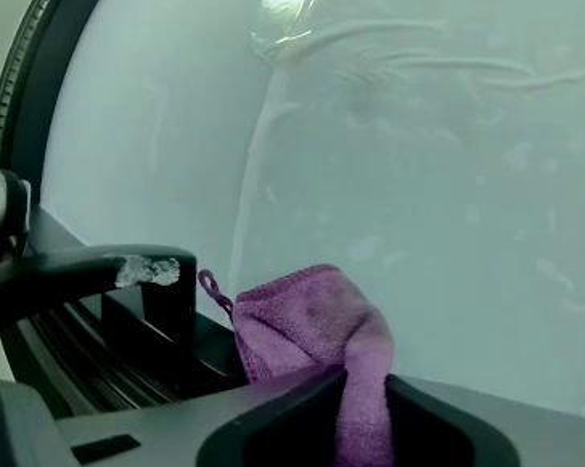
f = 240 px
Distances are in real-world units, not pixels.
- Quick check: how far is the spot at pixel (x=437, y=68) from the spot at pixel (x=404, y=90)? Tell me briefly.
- ~2.3 centimeters
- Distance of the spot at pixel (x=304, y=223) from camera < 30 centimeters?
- Yes
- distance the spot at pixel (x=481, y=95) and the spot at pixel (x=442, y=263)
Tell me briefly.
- Roughly 9.4 centimeters.
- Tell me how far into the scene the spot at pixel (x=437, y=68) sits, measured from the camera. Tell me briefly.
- About 10.0 centimeters.
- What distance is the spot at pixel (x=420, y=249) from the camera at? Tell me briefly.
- Around 11.1 centimeters.
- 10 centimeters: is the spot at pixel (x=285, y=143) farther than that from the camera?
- Yes
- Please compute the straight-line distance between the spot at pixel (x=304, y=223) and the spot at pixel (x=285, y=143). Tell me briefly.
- roughly 4.7 centimeters
